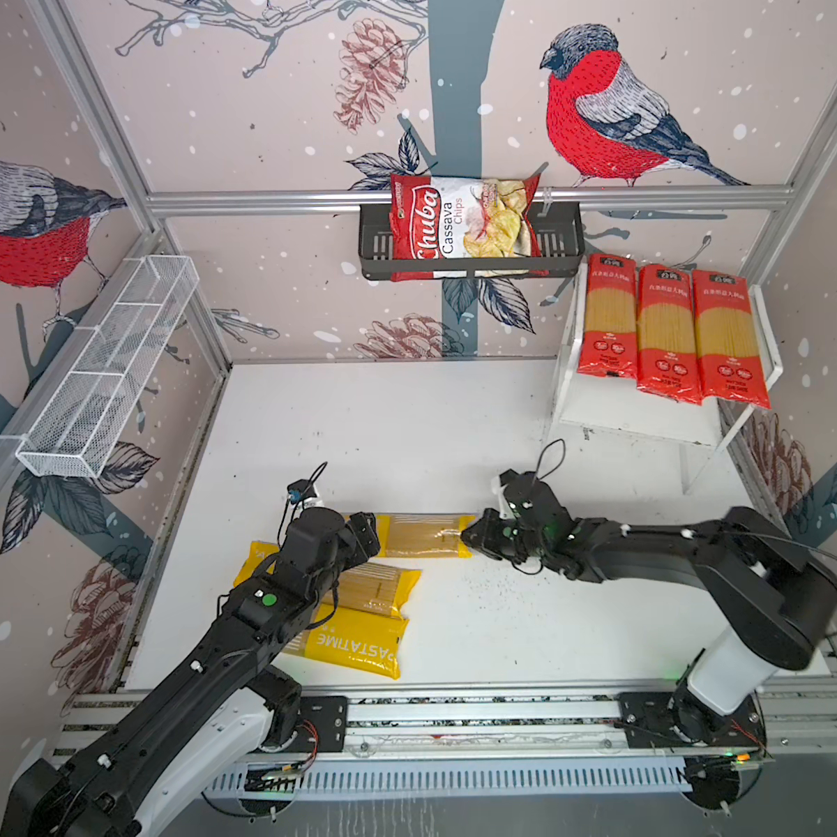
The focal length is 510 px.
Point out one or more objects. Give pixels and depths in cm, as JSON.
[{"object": "red cassava chips bag", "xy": [430, 216], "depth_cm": 88.5}, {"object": "white wire mesh basket", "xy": [68, 436], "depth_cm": 70.7}, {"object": "white two-tier shelf", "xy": [702, 430], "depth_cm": 90.1}]
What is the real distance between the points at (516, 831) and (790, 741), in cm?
41.5
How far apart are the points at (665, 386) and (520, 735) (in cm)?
54.6
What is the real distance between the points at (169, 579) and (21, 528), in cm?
27.4
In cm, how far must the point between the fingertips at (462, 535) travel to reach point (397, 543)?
11.9
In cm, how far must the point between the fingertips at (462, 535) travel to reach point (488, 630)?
15.8
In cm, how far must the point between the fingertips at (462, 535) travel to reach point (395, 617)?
17.6
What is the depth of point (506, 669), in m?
0.800
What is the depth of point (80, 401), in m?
0.744
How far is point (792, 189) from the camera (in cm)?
93.2
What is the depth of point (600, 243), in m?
1.058
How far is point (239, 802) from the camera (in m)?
0.693
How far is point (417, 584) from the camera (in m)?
0.877
